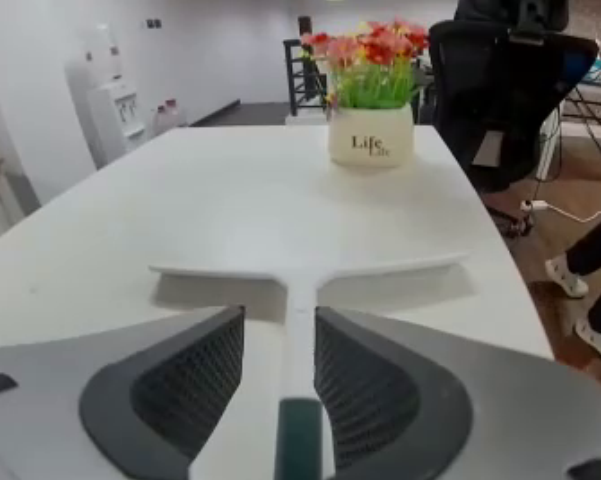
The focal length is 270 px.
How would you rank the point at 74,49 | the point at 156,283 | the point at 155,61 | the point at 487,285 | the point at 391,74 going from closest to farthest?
the point at 487,285
the point at 156,283
the point at 391,74
the point at 74,49
the point at 155,61

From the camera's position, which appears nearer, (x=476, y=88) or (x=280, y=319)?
(x=280, y=319)

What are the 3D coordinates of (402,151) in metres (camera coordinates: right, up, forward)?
(0.128, 0.105, 0.312)

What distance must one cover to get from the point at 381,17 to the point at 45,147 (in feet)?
19.500

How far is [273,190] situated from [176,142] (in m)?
0.317

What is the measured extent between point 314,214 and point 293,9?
20.058ft

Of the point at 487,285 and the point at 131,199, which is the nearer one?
the point at 487,285

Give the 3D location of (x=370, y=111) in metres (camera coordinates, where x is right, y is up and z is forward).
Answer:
(0.083, 0.144, 0.283)

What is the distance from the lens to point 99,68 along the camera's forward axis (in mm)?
1330

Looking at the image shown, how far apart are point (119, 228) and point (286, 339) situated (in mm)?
238

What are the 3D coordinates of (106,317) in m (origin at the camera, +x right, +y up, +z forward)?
(-0.152, -0.070, 0.192)

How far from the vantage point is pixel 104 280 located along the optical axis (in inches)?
8.74

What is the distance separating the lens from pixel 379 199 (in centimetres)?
28.7

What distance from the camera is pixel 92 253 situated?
0.819 feet

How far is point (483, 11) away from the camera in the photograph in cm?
47.6

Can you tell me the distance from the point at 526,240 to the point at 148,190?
63.62 inches

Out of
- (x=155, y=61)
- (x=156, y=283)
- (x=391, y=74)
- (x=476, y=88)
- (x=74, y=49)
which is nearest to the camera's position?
(x=156, y=283)

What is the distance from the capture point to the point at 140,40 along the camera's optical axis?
186.4cm

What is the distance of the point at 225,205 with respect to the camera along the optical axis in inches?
12.08

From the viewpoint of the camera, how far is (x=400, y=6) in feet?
13.109

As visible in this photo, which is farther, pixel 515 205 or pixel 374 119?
pixel 515 205

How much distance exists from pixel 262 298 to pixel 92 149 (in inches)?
97.12

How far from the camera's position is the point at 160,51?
213.5 cm
